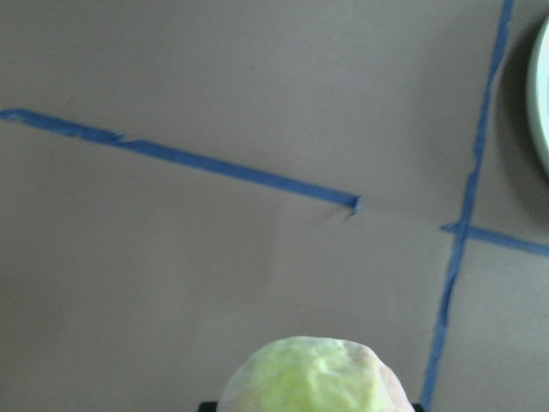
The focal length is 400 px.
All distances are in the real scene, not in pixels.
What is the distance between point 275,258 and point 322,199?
58mm

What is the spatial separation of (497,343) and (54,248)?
0.355 metres

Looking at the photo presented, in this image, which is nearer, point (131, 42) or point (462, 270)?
point (131, 42)

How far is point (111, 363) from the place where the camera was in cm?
26.3

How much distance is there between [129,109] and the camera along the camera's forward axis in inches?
10.63

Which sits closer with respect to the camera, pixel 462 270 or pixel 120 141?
pixel 120 141

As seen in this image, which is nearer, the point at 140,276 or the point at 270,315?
the point at 140,276

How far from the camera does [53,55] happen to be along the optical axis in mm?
259

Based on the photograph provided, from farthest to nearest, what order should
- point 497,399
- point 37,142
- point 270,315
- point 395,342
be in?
point 497,399 → point 395,342 → point 270,315 → point 37,142

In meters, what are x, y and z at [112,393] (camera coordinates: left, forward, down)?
(0.108, 0.263, 0.125)

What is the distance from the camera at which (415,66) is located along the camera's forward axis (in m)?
0.324

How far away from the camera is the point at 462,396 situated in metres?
0.331

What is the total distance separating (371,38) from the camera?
0.316 m

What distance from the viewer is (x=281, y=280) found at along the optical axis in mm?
294

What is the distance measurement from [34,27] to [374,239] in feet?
0.918

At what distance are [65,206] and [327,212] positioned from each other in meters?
0.182

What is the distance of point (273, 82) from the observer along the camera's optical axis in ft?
0.970

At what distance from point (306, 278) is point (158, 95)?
170mm

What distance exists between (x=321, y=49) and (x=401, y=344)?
241 millimetres

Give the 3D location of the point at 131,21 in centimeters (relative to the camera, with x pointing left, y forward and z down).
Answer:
(9.9, 27.1, -12.5)

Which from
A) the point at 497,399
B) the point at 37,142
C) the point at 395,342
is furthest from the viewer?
the point at 497,399

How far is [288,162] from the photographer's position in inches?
11.70

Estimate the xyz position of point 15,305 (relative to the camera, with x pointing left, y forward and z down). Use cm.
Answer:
(16.4, 25.0, 6.4)
